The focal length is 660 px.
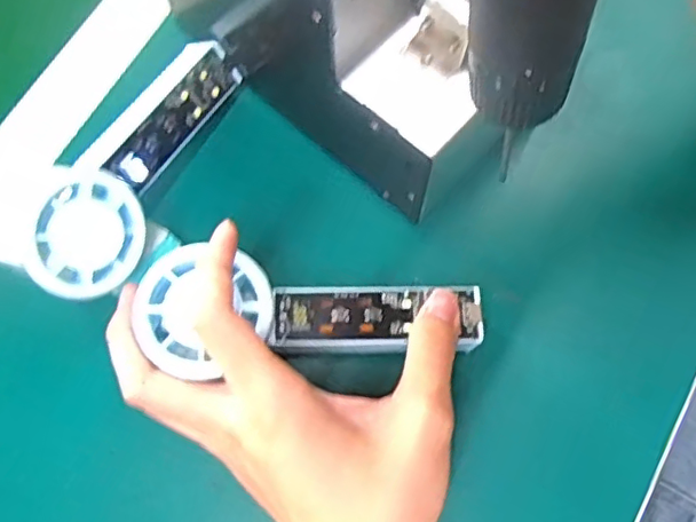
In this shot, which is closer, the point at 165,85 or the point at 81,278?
the point at 81,278

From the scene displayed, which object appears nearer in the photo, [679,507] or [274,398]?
[274,398]

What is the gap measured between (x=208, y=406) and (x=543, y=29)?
0.186m

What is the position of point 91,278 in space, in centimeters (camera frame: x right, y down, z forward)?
(-11.7, 0.8, 29.9)

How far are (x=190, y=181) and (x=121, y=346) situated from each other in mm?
123

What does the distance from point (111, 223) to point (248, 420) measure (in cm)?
11.5

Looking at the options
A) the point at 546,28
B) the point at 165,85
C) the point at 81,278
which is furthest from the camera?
the point at 165,85

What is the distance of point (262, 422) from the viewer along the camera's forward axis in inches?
9.92

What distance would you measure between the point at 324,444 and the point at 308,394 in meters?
0.021

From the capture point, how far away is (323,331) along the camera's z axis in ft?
0.962

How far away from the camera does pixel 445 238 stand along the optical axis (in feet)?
1.138

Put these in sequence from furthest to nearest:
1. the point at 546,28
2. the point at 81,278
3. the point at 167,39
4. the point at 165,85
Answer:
the point at 167,39 > the point at 165,85 > the point at 81,278 > the point at 546,28

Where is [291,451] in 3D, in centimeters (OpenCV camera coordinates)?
(-2.1, 7.2, 25.0)

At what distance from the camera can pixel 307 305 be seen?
0.979ft

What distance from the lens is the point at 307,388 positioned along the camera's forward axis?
0.857 ft

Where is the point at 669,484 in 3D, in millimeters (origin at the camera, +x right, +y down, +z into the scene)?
(228, 159, 468)

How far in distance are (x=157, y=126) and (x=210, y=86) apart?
40 mm

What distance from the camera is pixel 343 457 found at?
250 mm

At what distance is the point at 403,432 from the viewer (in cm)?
25.6

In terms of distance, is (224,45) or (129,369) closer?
(129,369)

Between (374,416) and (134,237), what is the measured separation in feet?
0.467

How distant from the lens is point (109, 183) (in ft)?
0.990

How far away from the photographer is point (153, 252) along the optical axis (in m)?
0.325
